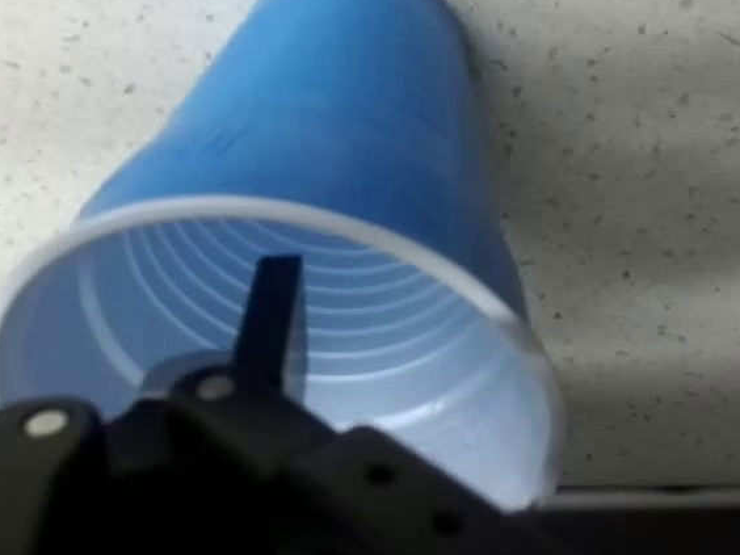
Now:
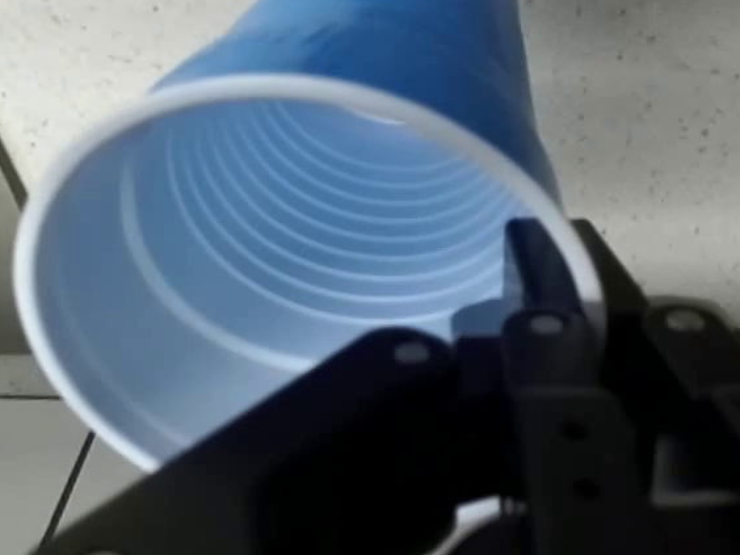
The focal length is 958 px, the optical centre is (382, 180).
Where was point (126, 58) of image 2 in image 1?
out of view
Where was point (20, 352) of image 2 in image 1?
out of view
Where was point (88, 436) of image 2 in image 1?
out of view
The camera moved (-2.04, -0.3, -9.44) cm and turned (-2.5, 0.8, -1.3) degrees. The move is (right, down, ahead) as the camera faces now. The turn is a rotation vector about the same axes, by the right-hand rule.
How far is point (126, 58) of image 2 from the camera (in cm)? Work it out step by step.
Same point in image 1: out of view, so can't triangulate
Depth by eye ≈ 34.9 cm
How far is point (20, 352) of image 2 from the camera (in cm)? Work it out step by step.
Same point in image 1: out of view, so can't triangulate
Depth by eye ≈ 46.7 cm
